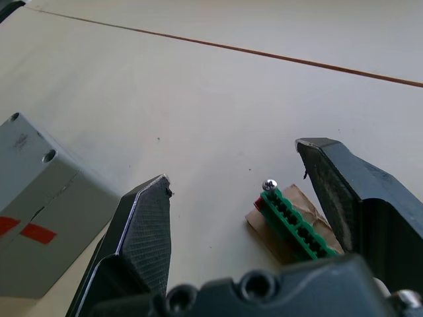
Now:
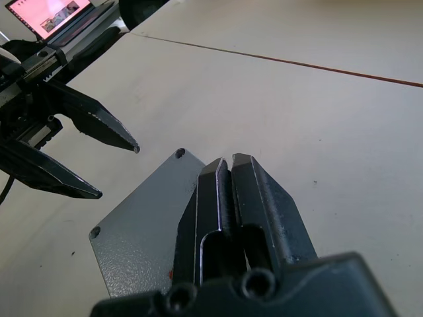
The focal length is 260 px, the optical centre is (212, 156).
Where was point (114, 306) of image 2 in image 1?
on the gripper
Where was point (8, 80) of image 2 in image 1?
out of view
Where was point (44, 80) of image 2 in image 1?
out of view
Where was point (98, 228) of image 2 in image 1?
out of view
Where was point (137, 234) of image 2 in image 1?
out of view
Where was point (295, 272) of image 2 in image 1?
on the gripper
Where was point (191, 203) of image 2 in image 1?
on the gripper
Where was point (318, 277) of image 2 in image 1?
on the gripper
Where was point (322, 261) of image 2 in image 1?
on the gripper
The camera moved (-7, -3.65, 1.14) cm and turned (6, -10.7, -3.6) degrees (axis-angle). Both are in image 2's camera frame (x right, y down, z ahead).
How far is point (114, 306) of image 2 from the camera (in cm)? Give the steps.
Same point in image 1: it moves with the camera, so can't triangulate
Estimated depth: about 5.7 cm
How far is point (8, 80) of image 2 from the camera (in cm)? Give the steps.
Same point in image 1: out of view, so can't triangulate
Estimated depth: about 15.4 cm
